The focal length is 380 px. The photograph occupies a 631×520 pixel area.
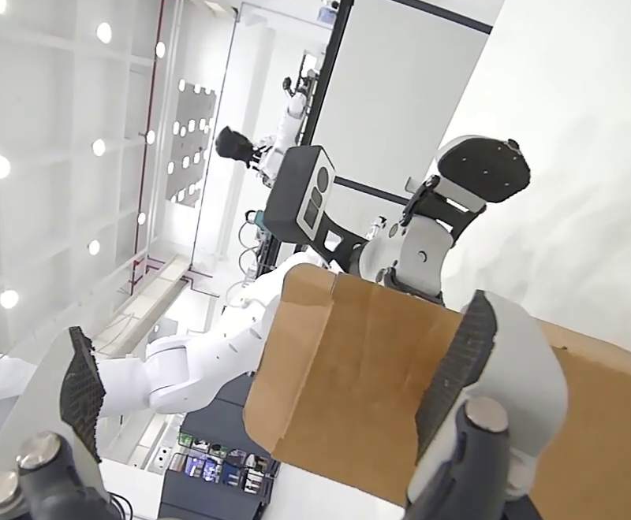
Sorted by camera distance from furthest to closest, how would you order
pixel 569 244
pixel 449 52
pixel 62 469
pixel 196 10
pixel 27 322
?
pixel 196 10 > pixel 27 322 > pixel 449 52 > pixel 569 244 > pixel 62 469

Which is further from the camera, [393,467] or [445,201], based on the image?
[445,201]

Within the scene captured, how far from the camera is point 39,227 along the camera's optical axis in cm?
532.8

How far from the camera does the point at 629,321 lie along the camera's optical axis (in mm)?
196

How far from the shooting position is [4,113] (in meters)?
4.373

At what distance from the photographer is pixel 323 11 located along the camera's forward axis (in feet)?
20.340

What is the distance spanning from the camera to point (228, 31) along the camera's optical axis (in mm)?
6635

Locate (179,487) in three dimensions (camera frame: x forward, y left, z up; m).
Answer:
(4.198, 1.665, -2.741)

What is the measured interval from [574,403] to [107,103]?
23.554 feet

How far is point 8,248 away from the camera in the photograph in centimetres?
489.5

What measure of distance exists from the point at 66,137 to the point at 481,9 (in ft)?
18.085

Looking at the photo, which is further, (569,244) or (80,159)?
(80,159)

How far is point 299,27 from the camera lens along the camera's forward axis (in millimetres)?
6634

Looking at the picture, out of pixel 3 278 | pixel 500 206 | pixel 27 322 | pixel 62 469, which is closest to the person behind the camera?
pixel 62 469

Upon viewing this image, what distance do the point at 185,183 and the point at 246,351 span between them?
720.5 centimetres

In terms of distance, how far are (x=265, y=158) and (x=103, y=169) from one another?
5.478 meters

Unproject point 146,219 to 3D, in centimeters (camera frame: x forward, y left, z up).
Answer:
(711.2, 325.3, 81.4)

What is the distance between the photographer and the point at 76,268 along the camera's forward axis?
612.1 centimetres

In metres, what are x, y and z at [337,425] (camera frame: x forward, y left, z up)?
(0.118, -0.007, -0.053)

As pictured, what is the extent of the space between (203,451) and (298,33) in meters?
6.653

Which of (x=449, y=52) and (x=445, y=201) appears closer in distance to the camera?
(x=445, y=201)

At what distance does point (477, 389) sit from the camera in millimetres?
73

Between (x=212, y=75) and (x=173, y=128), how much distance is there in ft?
3.767
